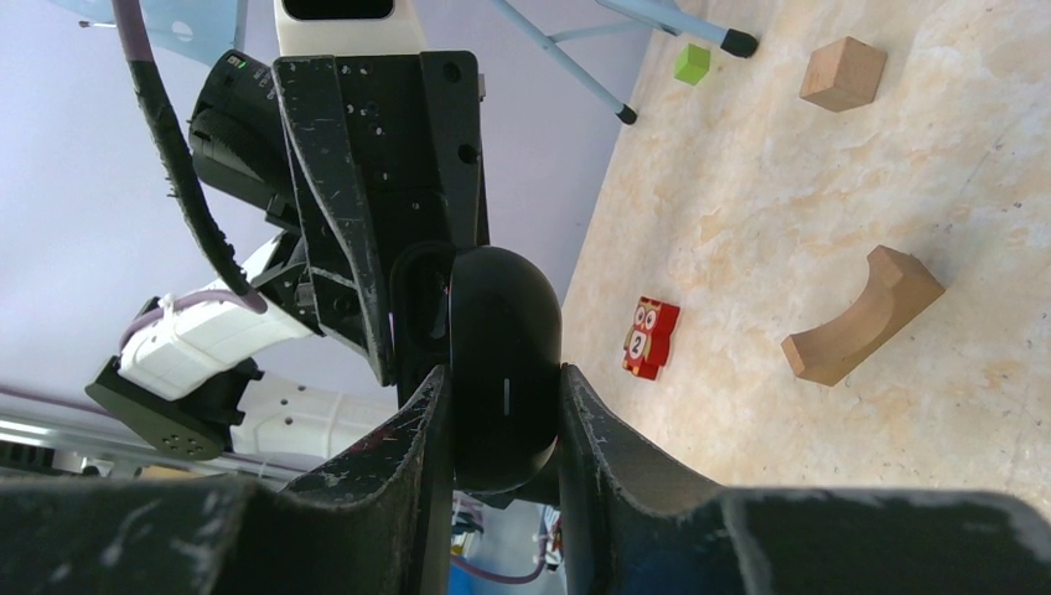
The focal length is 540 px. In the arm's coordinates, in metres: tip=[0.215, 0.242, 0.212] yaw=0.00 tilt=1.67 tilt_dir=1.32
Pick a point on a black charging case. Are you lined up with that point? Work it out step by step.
Black charging case: pixel (502, 353)
Where the gripper would land, going straight down: (1033, 526)
Gap right in the image ≈ 0.019 m, ignoring height (the point only appears left of the landing spot because of the viewpoint)
Gap up in the image ≈ -0.015 m, ignoring height (the point only appears above the landing spot because of the viewpoint)
Image right, in the arm's axes = (cos(yaw), sin(yaw)) = (cos(0.00), sin(0.00)) = (1.000, 0.000)
Image up, in the arm's axes = (-sin(yaw), cos(yaw)) = (0.000, 1.000)
Move = gap right × image right + gap up × image up = 0.019 × (1.000, 0.000) + (-0.015) × (0.000, 1.000) = (0.019, -0.015) m
Goal = tip + move = (0.215, 0.242) + (0.019, -0.015) = (0.234, 0.227) m
Distance to move = √(0.019² + (-0.015)²) = 0.024 m
Lined up (within 0.02 m)? 0.024 ≥ 0.02, so no
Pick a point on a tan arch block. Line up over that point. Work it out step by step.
Tan arch block: pixel (868, 316)
Where the gripper would land, going straight down: (1033, 526)
Gap right in the image ≈ 0.012 m, ignoring height (the point only appears left of the landing spot because of the viewpoint)
Gap up in the image ≈ 0.107 m
Image right, in the arm's axes = (cos(yaw), sin(yaw)) = (cos(0.00), sin(0.00)) = (1.000, 0.000)
Image up, in the arm's axes = (-sin(yaw), cos(yaw)) = (0.000, 1.000)
Move = gap right × image right + gap up × image up = 0.012 × (1.000, 0.000) + 0.107 × (0.000, 1.000) = (0.012, 0.107) m
Goal = tip + move = (0.215, 0.242) + (0.012, 0.107) = (0.227, 0.349) m
Distance to move = √(0.012² + 0.107²) = 0.108 m
Lined up to begin with (within 0.02 m)? 0.108 ≥ 0.02, so no
